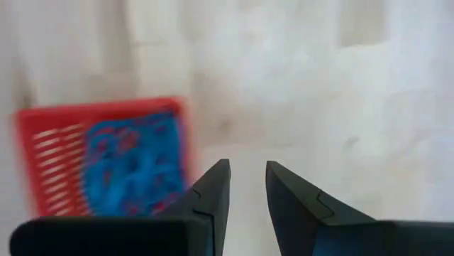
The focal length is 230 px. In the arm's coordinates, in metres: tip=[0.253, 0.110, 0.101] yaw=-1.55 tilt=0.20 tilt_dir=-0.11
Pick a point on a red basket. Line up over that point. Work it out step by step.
Red basket: pixel (52, 127)
Going straight down, the gripper lands at: (236, 130)
Offset right in the picture ≈ -0.141 m
Offset up in the picture ≈ 0.010 m
Picture right, in the arm's axes = (cos(yaw), sin(yaw)) = (cos(-1.55), sin(-1.55)) = (0.021, -1.000)
Picture up, in the arm's axes = (-sin(yaw), cos(yaw)) = (1.000, 0.021)
Move = offset right × picture right + offset up × picture up = -0.141 × (0.021, -1.000) + 0.010 × (1.000, 0.021) = (0.007, 0.141) m
Target = tip + move = (0.253, 0.110) + (0.007, 0.141) = (0.260, 0.251) m
Length of the move = √(0.007² + 0.141²) = 0.141 m
Lined up before moving (within 0.02 m)? 0.141 ≥ 0.02, so no
